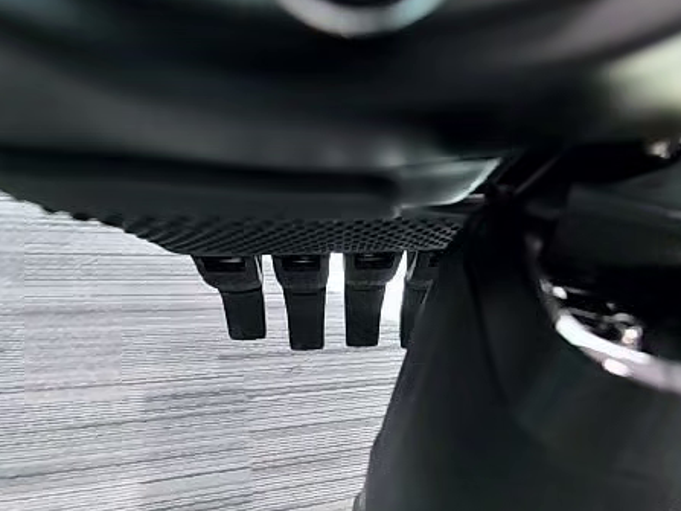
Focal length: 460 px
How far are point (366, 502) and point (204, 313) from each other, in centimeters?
53.7 cm.
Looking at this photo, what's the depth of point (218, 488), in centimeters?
52.1 cm.
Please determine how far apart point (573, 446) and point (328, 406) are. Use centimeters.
56.5 cm.
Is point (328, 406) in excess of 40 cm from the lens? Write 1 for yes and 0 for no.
1
